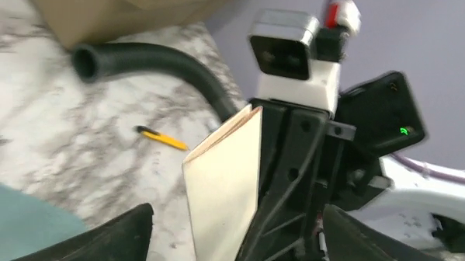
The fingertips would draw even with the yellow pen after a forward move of 29.5cm.
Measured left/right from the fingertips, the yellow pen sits 16.4cm left.
